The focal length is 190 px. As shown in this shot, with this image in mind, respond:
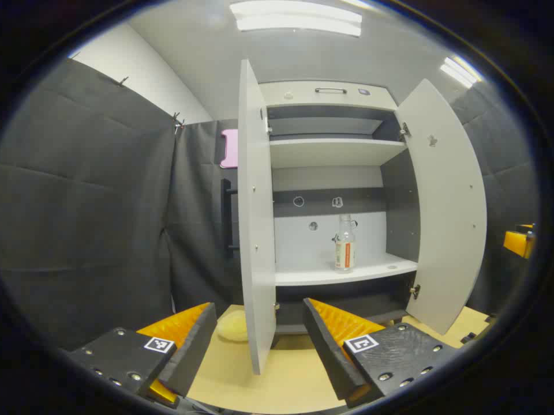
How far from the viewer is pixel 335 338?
0.086m

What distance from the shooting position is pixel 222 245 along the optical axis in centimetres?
96.8

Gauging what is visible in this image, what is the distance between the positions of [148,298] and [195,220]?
1.896ft

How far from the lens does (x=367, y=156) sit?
2.135ft

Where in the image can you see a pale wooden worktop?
[289, 374]

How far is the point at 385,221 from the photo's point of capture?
0.751 metres

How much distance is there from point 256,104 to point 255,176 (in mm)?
211

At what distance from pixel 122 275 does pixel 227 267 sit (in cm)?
57.9

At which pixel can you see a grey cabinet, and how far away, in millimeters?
(330,95), 525 millimeters

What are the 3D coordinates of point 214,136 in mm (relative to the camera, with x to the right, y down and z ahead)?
(-414, -553, 1114)

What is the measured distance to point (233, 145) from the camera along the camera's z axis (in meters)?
1.111

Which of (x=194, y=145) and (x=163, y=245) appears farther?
(x=194, y=145)

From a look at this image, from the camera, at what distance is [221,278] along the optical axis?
94.6 cm

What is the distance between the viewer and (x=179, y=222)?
96.8 cm

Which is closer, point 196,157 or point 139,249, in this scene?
point 139,249

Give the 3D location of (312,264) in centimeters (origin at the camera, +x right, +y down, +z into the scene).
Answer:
(14.3, 25.2, 68.4)

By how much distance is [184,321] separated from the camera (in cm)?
10.3

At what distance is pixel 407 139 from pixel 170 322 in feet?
2.483
